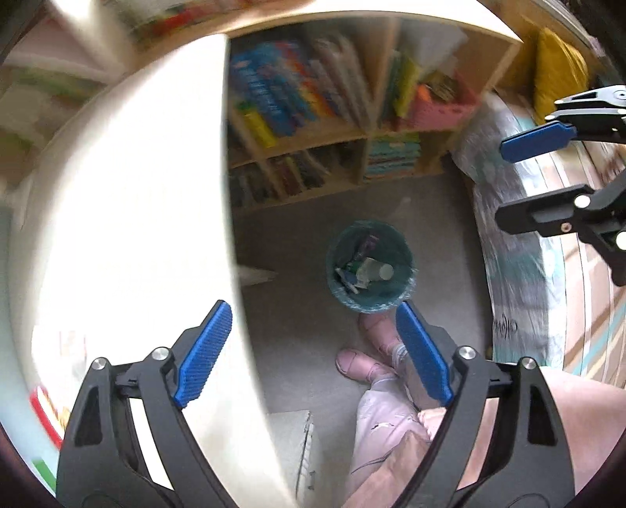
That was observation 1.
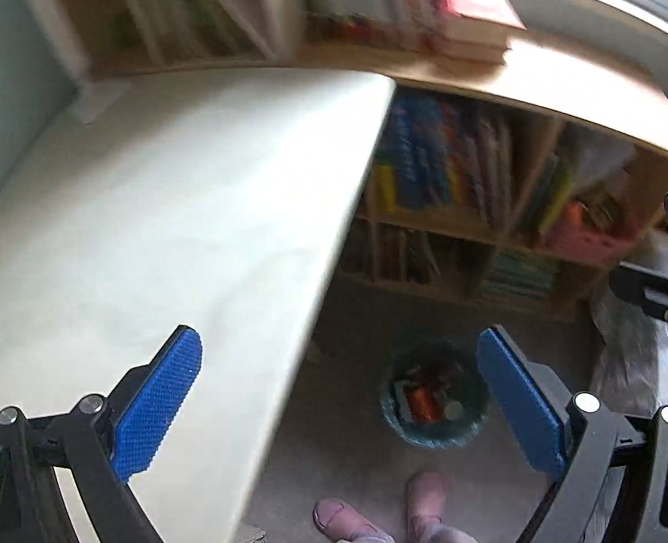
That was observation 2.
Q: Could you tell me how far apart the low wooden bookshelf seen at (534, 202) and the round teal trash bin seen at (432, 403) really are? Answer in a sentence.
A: It comes to 20.0 inches.
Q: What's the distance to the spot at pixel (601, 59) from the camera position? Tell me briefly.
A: About 15.9 inches.
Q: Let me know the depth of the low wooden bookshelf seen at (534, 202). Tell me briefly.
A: Approximately 22.1 inches.
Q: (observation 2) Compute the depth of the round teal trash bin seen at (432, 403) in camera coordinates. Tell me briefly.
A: Roughly 30.3 inches from the viewpoint.
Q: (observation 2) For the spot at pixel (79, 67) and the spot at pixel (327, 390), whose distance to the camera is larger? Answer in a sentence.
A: It's the spot at pixel (327, 390).
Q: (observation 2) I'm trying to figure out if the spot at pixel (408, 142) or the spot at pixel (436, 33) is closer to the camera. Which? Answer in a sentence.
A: It looks like the spot at pixel (436, 33) is nearer.
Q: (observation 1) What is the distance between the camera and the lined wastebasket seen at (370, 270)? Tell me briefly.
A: Approximately 30.7 inches.
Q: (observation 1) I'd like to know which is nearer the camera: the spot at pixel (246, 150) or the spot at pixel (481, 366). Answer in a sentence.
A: That would be the spot at pixel (481, 366).
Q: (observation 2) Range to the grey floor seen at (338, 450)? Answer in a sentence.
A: Its depth is about 34.3 inches.
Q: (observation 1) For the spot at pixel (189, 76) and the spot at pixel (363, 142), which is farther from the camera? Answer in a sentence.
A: The spot at pixel (363, 142) lies farther out.
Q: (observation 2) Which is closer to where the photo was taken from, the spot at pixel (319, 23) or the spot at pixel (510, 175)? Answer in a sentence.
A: That's the spot at pixel (319, 23).
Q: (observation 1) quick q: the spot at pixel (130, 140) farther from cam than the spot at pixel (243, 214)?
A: nope
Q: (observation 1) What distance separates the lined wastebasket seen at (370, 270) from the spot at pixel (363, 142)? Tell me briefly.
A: Estimated: 15.9 inches.
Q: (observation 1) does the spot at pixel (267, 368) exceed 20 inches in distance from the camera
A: yep
